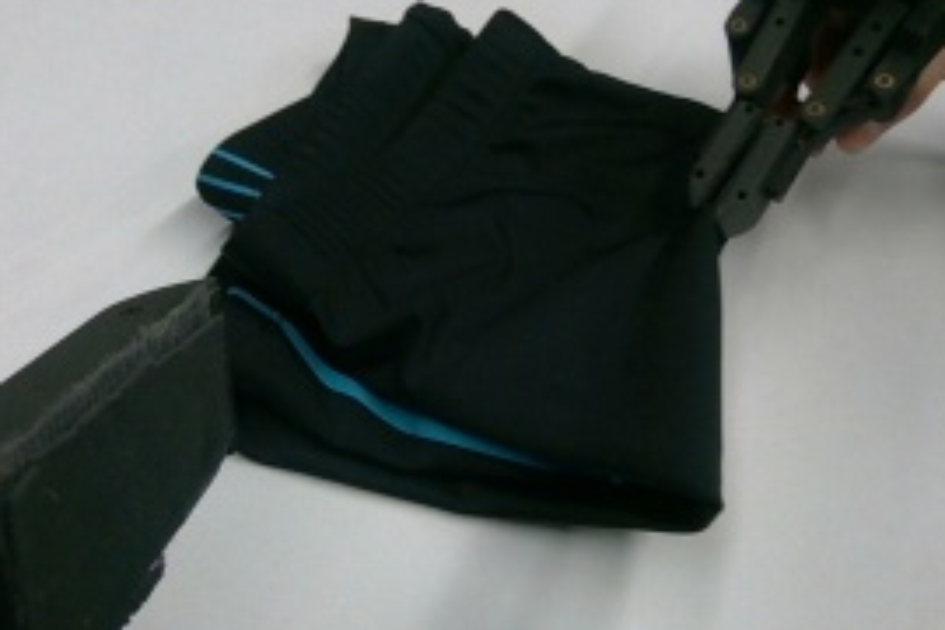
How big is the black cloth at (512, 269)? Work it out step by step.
Physical size ≈ 15.7 cm
Opposite edges: (215, 269), (715, 269)
Size in the image = 715 - 215 = 500 px
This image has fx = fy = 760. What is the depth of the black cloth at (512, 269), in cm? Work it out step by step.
Distance = focal length · physical size / size in the image = 760 · 15.7 / 500 = 23.9 cm
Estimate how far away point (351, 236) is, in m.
0.25
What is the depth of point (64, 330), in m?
0.22
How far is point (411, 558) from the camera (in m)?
0.20
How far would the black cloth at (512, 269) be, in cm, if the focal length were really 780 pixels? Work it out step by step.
Distance = focal length · physical size / size in the image = 780 · 15.7 / 500 = 24.5 cm
